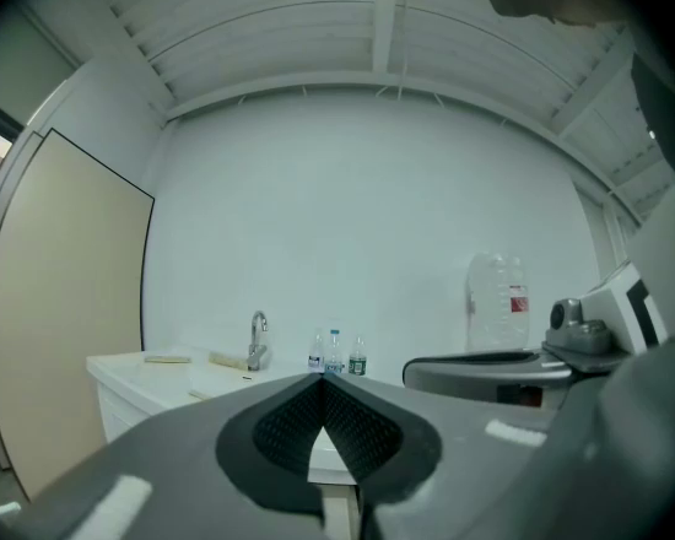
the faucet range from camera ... 702 mm
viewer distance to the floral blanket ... floral blanket not found
